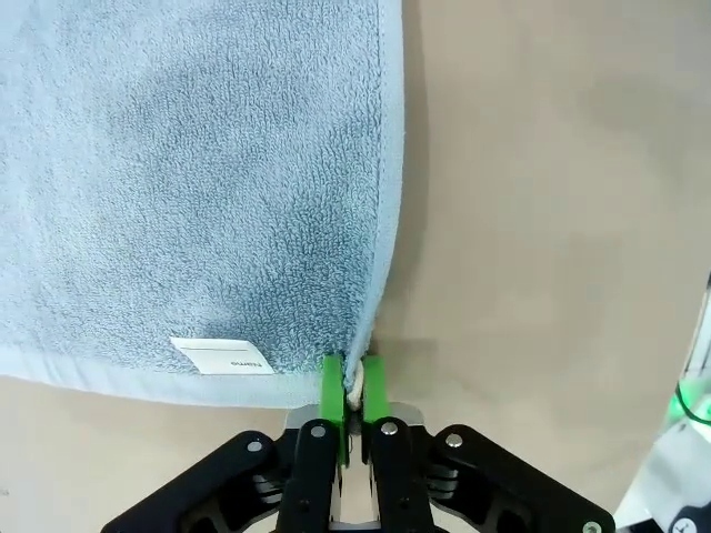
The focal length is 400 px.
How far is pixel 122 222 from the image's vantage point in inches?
5.56

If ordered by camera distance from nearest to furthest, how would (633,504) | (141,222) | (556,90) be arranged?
(556,90) < (141,222) < (633,504)

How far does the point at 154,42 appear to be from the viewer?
0.119 meters

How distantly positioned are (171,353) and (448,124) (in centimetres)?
14.2

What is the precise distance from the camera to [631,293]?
0.143 meters

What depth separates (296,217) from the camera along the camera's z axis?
0.455ft

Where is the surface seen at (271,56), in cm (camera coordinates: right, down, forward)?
(-2.8, -7.4, 12.1)

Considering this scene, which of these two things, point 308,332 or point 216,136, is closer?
point 216,136

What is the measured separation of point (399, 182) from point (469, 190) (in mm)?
25

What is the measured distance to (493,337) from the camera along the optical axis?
151 millimetres

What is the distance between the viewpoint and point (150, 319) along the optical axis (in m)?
0.154

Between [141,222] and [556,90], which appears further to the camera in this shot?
[141,222]

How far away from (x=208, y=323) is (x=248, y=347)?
0.73 inches

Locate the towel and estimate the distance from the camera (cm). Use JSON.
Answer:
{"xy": [201, 189], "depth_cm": 13.7}

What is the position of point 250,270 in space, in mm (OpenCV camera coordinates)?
(-38, -2, 146)

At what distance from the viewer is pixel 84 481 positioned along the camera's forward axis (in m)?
0.196

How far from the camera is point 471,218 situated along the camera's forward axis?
0.137m

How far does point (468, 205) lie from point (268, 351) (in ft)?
0.308

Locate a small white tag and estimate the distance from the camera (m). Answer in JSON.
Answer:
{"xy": [220, 355], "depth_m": 0.158}
